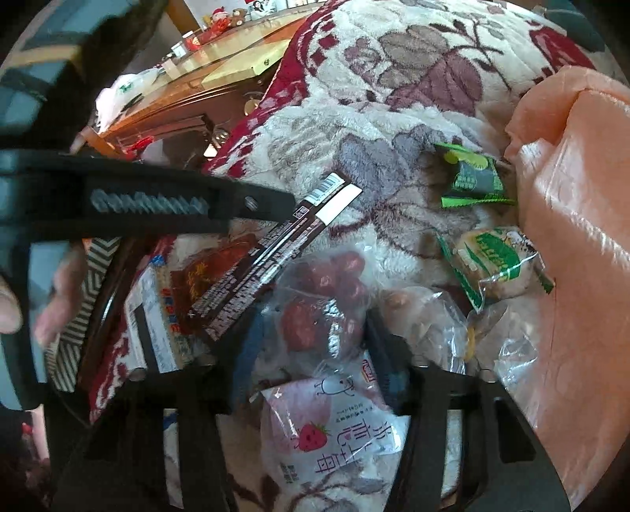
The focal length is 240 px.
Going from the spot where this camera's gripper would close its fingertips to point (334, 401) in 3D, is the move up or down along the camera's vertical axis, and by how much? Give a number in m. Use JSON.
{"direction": "down", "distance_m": 0.032}

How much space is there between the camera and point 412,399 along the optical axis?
0.06 meters

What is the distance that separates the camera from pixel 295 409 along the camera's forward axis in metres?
0.10

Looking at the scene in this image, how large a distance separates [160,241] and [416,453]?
10.74 inches

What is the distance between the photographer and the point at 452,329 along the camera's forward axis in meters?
0.09

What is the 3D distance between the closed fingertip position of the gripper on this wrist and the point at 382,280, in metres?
0.05

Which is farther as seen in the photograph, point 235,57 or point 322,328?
point 235,57

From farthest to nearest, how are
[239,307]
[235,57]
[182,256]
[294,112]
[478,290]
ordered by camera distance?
[235,57]
[294,112]
[182,256]
[239,307]
[478,290]

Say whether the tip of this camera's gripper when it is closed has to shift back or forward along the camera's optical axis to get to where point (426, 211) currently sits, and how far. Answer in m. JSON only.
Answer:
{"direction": "forward", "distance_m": 0.024}

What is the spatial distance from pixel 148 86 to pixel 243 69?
40.35 inches

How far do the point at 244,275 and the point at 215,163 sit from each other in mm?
184

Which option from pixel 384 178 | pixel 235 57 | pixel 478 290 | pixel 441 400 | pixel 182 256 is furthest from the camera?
pixel 235 57

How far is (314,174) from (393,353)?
148 mm

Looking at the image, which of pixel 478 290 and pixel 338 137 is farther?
pixel 338 137

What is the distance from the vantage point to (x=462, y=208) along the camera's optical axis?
0.15 m

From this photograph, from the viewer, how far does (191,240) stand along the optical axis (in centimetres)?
20.0

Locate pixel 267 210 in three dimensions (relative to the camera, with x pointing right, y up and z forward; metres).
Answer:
(-0.021, 0.022, 0.112)

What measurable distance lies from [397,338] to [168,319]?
137 millimetres

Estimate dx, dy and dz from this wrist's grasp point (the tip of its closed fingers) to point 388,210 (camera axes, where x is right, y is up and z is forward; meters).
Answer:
(0.051, 0.068, 0.029)

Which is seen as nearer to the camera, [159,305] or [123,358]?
[159,305]

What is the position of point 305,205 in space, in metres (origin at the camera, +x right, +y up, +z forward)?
(-0.004, 0.033, 0.151)

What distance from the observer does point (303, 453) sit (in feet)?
0.28

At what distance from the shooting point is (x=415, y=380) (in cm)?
7.0

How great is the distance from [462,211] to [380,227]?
6.4cm

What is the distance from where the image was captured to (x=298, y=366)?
104 mm

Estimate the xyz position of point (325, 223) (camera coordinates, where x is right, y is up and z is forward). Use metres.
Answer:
(0.008, 0.021, 0.148)

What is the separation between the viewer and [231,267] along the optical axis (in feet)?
0.43
